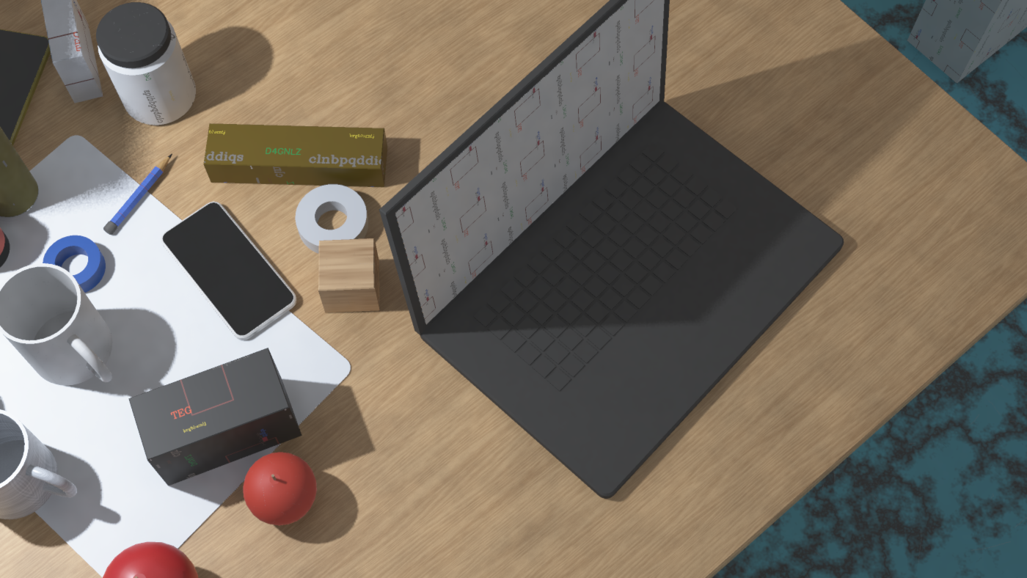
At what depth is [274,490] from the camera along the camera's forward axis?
1.160 m

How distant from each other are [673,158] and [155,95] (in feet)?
1.710

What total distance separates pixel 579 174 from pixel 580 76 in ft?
0.495

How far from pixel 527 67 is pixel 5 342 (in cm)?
59.0

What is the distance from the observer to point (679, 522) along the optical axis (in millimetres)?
1208

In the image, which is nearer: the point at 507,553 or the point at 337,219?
the point at 507,553

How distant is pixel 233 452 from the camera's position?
1210 millimetres

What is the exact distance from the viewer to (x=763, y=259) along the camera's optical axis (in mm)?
1305

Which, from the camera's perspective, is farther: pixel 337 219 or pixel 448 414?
pixel 337 219

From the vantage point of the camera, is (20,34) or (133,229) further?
(20,34)

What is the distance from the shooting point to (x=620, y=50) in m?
1.228

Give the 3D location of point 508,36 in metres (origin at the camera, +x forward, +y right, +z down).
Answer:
(1.428, -0.005, -0.270)

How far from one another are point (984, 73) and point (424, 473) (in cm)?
142.9

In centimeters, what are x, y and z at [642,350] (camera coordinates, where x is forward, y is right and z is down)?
(126.4, 12.2, 5.9)

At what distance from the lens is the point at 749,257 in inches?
51.39

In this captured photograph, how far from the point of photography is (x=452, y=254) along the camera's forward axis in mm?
1218

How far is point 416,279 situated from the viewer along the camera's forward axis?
119.2 centimetres

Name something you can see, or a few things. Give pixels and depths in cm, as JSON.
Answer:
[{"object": "mug", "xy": [30, 472], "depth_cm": 115.0}, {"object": "cube", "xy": [348, 275], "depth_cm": 125.2}]
